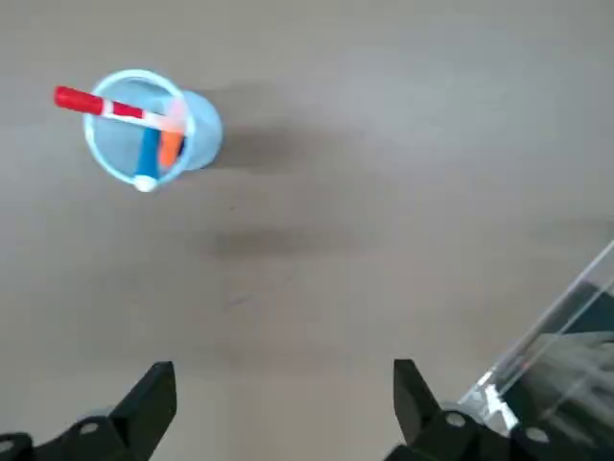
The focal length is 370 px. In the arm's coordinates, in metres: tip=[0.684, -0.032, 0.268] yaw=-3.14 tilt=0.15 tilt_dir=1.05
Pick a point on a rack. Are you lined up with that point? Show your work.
Rack: pixel (557, 327)
Where the gripper would land: (319, 224)
Offset right in the picture ≈ 0.262 m
Offset up in the picture ≈ -0.108 m
Picture right, in the arm's axes = (cos(yaw), sin(yaw)) = (cos(-3.14), sin(-3.14)) = (-1.000, -0.002)
Picture up, in the arm's axes = (-sin(yaw), cos(yaw)) = (0.002, -1.000)
Move = offset right × picture right + offset up × picture up = 0.262 × (-1.000, -0.002) + (-0.108) × (0.002, -1.000) = (-0.262, 0.107) m
New position = tip + move = (0.684, -0.032) + (-0.262, 0.107) = (0.422, 0.075) m
Length of the move = √((-0.262)² + 0.107²) = 0.283 m
Lined up (within 0.02 m)? 0.283 ≥ 0.02, so no
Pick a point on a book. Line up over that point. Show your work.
Book: pixel (576, 357)
Where the gripper would land: (319, 224)
Offset right in the picture ≈ 0.263 m
Offset up in the picture ≈ -0.123 m
Picture right, in the arm's axes = (cos(yaw), sin(yaw)) = (cos(-3.14), sin(-3.14)) = (-1.000, -0.002)
Picture up, in the arm's axes = (-sin(yaw), cos(yaw)) = (0.002, -1.000)
Move = offset right × picture right + offset up × picture up = 0.263 × (-1.000, -0.002) + (-0.123) × (0.002, -1.000) = (-0.263, 0.122) m
New position = tip + move = (0.684, -0.032) + (-0.263, 0.122) = (0.421, 0.090) m
Length of the move = √((-0.263)² + 0.122²) = 0.290 m
Lined up before moving (within 0.02 m)? 0.290 ≥ 0.02, so no
